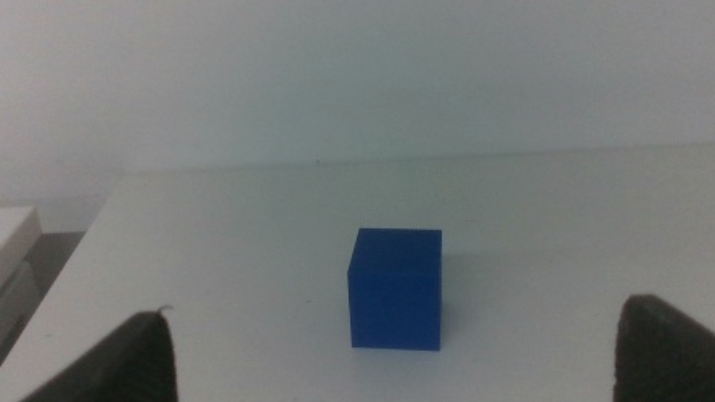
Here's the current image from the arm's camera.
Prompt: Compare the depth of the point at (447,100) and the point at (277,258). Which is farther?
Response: the point at (447,100)

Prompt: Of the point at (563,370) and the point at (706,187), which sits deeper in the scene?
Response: the point at (706,187)

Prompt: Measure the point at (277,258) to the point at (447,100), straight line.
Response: roughly 209 mm

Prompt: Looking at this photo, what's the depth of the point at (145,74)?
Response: roughly 603 mm

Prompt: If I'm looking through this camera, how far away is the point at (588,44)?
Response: roughly 591 mm

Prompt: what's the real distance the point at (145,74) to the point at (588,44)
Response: roughly 366 mm

